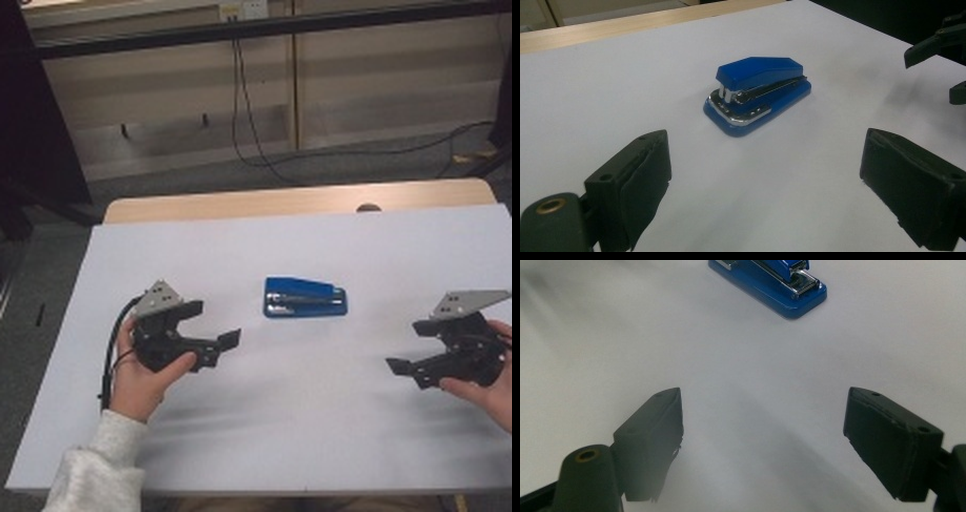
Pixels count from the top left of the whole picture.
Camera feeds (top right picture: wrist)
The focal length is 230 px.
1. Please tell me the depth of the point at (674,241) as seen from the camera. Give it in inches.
Roughly 5.9 in.
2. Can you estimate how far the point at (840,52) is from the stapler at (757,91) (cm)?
approx 23.0 cm
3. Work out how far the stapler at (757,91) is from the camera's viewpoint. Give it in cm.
It's 23.0 cm away.
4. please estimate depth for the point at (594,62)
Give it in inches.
The point at (594,62) sits about 10.2 in away.
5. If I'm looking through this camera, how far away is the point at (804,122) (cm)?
About 24.9 cm.
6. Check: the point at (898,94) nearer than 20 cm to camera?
no
